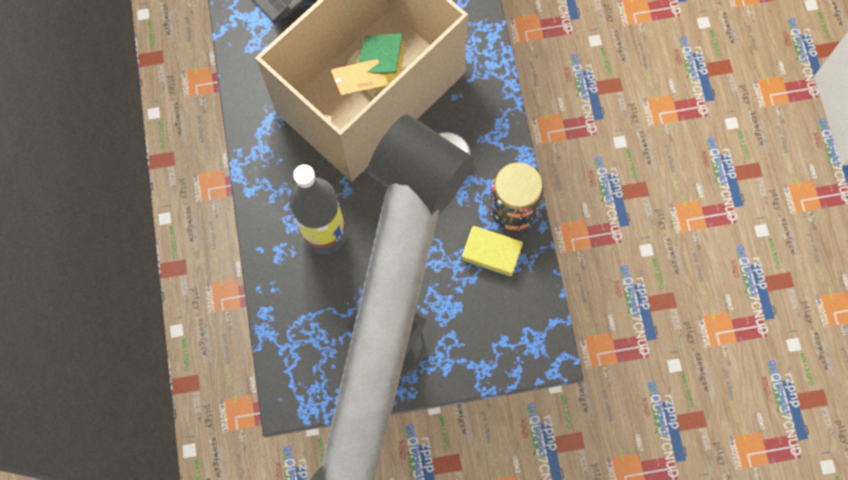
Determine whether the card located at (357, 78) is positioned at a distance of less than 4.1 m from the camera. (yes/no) Yes
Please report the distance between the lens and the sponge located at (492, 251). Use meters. 1.86 m
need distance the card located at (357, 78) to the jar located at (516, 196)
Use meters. 0.35 m
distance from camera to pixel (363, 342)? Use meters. 1.23 m
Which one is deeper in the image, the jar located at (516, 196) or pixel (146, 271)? Pixel (146, 271)
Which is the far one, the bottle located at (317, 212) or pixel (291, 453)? Pixel (291, 453)
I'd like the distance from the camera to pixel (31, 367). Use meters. 1.77 m
